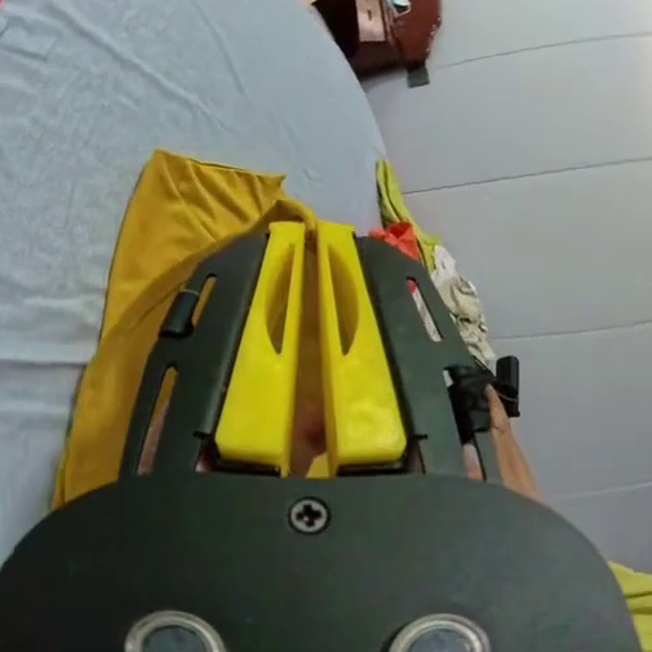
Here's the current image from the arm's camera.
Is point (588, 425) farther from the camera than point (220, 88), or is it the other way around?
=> point (588, 425)
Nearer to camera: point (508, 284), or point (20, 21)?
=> point (20, 21)
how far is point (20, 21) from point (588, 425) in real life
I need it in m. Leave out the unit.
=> 1.79
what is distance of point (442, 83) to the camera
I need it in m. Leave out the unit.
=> 1.40
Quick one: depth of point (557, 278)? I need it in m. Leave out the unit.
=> 1.26
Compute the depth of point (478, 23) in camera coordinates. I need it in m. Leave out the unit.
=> 1.29
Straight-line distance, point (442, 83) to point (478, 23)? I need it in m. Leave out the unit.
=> 0.41
